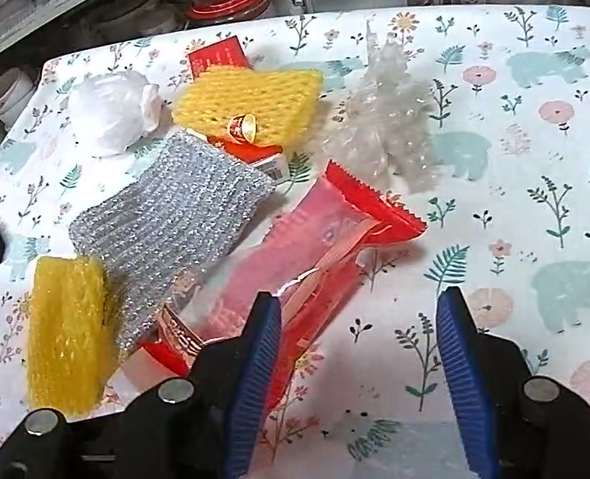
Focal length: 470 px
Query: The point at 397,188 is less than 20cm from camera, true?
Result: no
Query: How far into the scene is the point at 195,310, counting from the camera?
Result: approx. 23.6cm
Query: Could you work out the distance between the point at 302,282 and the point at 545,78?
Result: approx. 22.0cm
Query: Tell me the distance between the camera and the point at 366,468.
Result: approx. 17.5cm
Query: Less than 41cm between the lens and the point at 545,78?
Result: yes
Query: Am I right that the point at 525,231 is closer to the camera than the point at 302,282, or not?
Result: no
